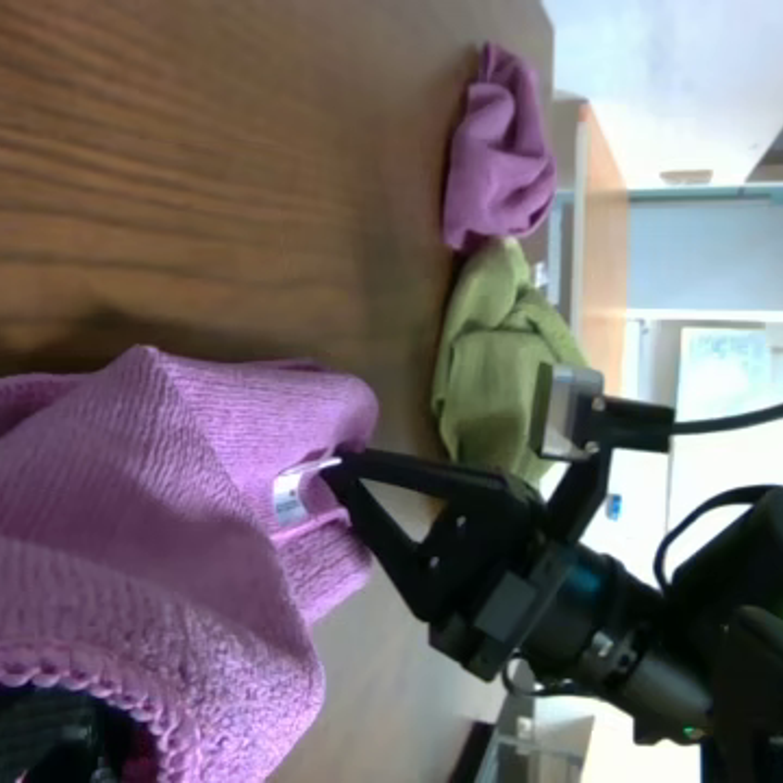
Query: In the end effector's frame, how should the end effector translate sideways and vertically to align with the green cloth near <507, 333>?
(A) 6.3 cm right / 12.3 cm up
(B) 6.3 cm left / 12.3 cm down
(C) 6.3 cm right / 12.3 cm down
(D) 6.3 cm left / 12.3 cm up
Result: C
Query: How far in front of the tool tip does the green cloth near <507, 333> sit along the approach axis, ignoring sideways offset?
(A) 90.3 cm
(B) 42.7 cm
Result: B
